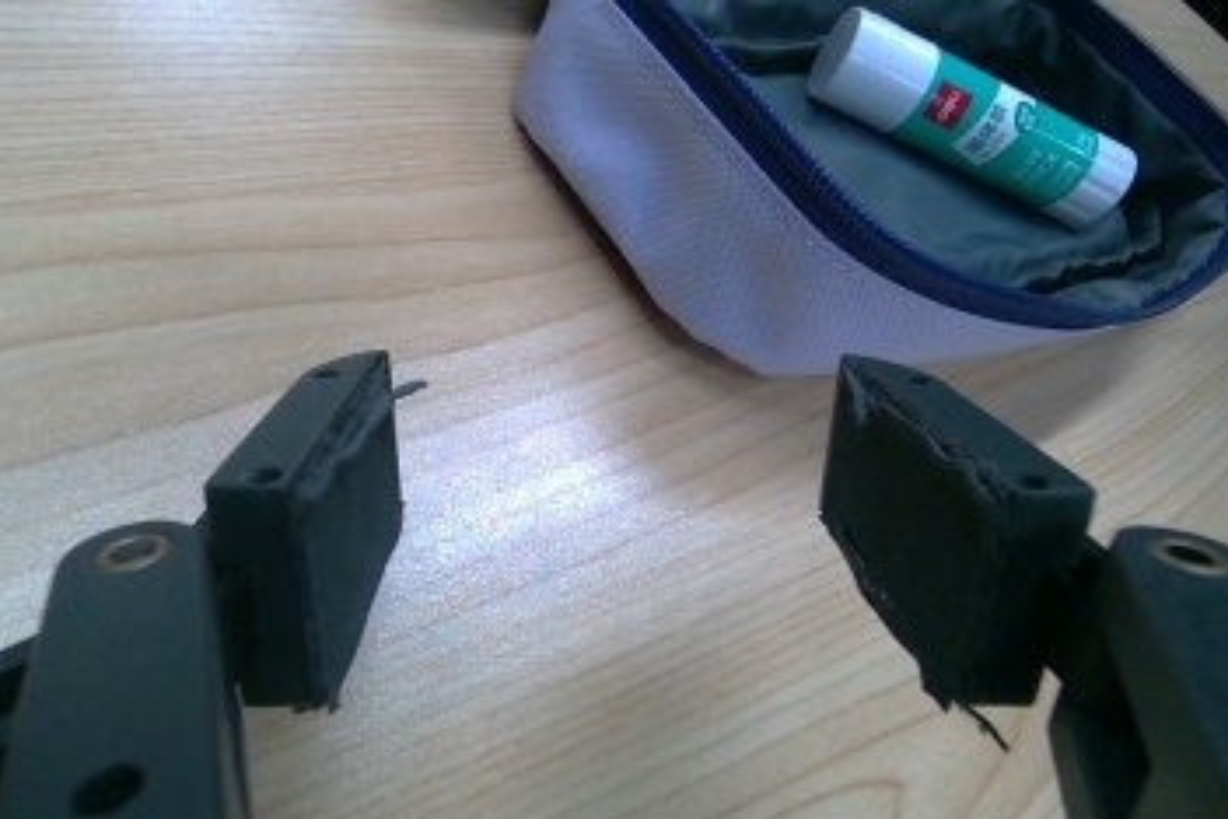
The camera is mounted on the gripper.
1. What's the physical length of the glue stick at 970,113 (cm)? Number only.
10.1
